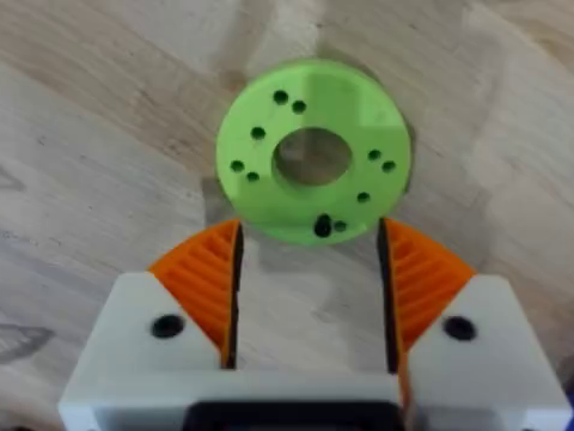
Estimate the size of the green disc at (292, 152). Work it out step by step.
Actual size: about 8.5 cm
Endpoints: (217, 152), (409, 152)
Size in pixels = 409 - 217 = 192 px
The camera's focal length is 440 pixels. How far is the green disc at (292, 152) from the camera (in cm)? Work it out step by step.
Depth = focal length * actual size / size in pixels = 440 * 8.5 / 192 = 19.5 cm
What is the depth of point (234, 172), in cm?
20.1
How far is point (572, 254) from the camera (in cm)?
23.8
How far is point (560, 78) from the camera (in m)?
0.19
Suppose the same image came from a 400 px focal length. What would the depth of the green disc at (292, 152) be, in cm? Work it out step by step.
Depth = focal length * actual size / size in pixels = 400 * 8.5 / 192 = 17.7 cm
